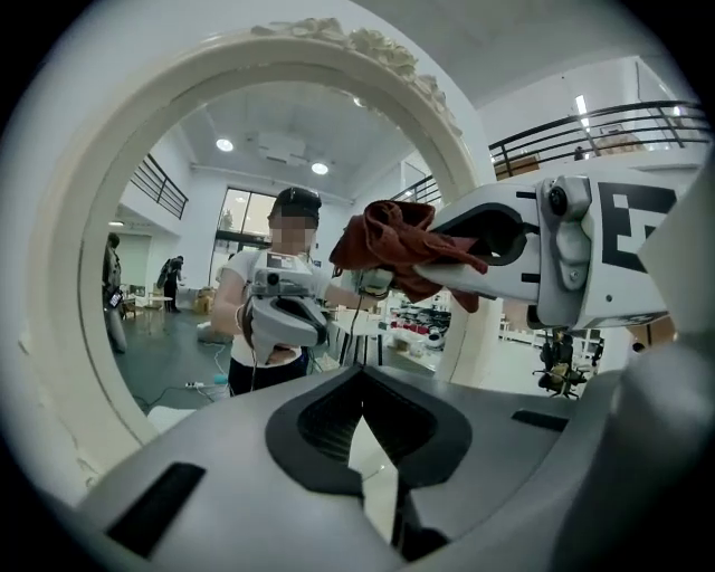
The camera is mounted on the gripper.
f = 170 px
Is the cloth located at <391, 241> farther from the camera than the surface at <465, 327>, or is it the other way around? The surface at <465, 327>
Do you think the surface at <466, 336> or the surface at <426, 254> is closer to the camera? The surface at <426, 254>
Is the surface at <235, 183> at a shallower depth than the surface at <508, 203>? No
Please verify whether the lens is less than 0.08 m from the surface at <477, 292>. No
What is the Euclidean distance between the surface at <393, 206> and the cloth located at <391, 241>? About 0.033 m
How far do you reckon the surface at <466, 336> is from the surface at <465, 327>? About 0.014 m
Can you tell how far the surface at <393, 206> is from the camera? About 0.114 m
